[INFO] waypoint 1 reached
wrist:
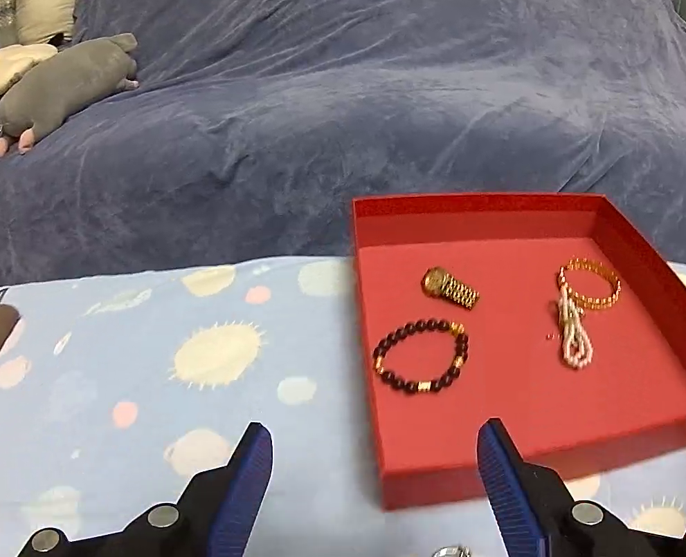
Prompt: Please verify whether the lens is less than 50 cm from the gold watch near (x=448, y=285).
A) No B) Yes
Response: B

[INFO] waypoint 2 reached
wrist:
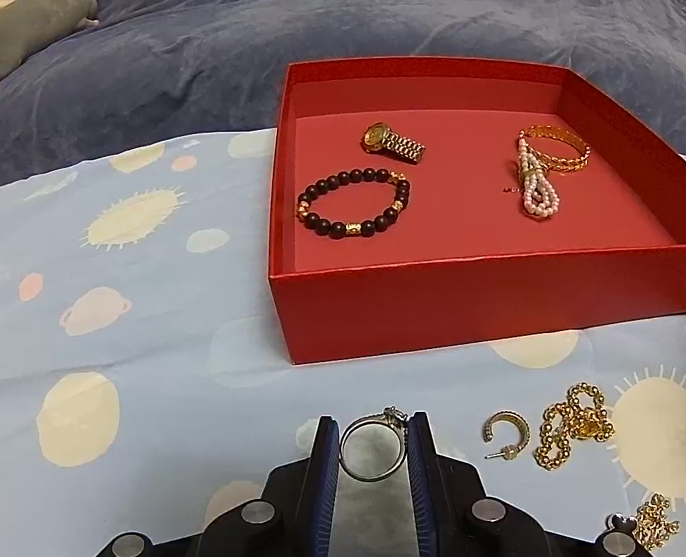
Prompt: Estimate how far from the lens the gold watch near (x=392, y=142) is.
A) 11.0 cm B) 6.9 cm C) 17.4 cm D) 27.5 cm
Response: D

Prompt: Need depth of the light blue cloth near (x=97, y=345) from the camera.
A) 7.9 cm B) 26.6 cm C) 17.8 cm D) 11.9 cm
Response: C

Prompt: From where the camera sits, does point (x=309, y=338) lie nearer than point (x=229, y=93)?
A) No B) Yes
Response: B

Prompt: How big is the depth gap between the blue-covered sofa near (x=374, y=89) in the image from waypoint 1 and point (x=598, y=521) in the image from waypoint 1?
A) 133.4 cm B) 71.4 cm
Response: B

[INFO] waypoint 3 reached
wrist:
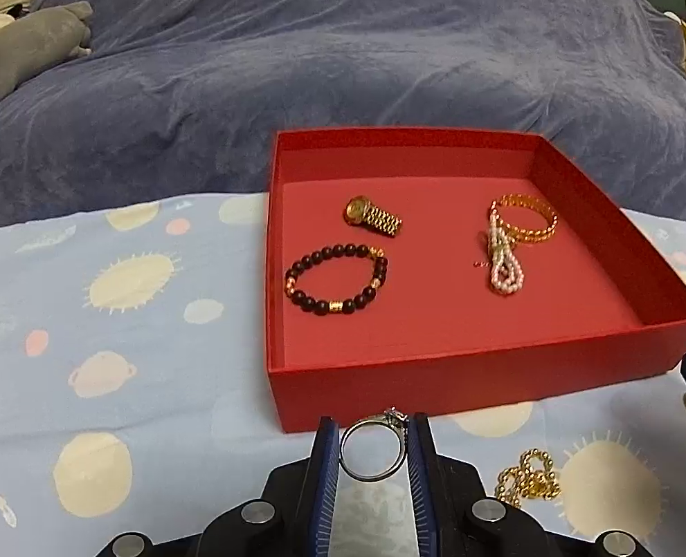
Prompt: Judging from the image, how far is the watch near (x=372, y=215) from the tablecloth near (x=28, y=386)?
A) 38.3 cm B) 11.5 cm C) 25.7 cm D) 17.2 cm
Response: C

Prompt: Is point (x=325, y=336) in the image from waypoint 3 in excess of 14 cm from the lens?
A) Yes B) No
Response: A

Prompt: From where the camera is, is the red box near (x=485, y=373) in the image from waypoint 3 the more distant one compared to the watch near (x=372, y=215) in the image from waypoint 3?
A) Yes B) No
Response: B

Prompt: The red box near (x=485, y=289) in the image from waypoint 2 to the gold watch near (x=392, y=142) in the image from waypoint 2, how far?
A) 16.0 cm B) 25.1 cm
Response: A

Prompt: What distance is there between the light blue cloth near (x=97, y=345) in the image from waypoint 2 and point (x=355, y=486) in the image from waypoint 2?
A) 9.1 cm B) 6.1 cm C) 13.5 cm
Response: C

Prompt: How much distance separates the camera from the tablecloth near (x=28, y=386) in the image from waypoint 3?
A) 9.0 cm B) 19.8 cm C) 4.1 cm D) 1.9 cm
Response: B

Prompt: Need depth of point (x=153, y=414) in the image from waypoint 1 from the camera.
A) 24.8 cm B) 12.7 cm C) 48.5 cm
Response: A

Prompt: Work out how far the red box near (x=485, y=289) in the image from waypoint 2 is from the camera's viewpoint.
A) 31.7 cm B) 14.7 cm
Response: B

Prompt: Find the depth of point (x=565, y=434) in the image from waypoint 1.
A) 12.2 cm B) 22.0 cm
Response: B

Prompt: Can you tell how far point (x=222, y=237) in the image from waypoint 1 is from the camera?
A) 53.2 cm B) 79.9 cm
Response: B

